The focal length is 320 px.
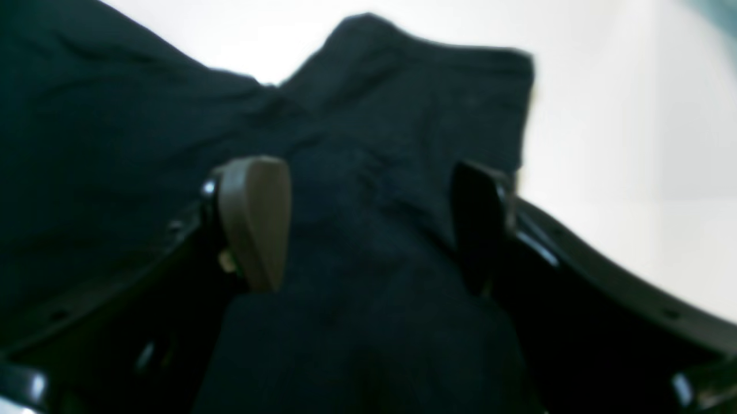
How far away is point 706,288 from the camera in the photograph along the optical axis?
21.1 cm

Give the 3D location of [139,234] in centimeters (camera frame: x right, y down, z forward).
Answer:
(-14.6, 1.7, 19.9)

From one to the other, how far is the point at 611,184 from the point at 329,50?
24.9 centimetres

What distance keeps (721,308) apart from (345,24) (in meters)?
0.353

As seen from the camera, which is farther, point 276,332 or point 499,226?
point 276,332

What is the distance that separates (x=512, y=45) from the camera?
0.921 ft

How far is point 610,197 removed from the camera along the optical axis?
0.762 feet

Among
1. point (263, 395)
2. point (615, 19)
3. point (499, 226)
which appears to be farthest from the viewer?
point (615, 19)

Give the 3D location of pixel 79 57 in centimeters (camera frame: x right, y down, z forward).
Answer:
(-24.4, -12.7, 26.1)

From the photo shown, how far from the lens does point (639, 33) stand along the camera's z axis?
299mm

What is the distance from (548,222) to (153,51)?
0.327 m

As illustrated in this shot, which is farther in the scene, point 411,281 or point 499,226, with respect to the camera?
point 411,281

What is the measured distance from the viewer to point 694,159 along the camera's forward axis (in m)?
0.250

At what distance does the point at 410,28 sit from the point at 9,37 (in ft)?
1.129

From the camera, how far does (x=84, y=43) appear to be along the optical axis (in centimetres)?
26.3

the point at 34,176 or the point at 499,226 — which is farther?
the point at 34,176

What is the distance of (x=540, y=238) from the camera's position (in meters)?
0.070

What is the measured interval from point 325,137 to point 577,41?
24.9 centimetres

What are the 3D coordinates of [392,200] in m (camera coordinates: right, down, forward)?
(0.018, -0.005, 0.239)

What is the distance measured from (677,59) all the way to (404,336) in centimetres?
35.7

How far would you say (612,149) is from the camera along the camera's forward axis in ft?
0.814

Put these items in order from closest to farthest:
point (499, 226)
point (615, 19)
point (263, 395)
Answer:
point (499, 226)
point (263, 395)
point (615, 19)

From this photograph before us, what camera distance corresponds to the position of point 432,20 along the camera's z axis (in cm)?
28.4
